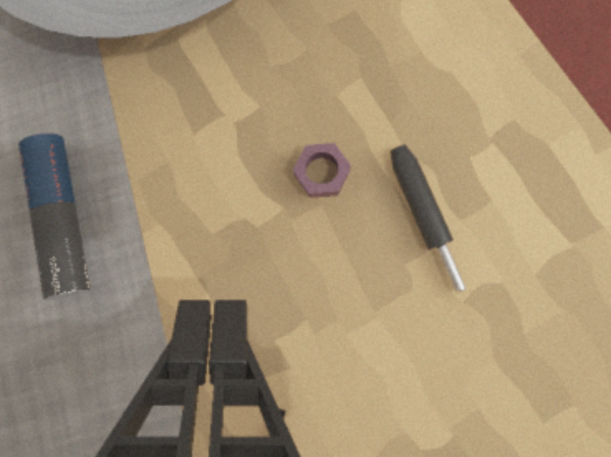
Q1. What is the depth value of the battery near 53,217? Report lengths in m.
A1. 0.217 m

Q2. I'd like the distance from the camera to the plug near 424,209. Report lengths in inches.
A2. 8.8 in

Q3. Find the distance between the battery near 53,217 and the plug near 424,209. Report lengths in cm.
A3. 14.1 cm

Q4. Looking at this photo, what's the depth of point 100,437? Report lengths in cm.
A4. 22.4 cm

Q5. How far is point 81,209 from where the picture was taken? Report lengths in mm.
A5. 235 mm

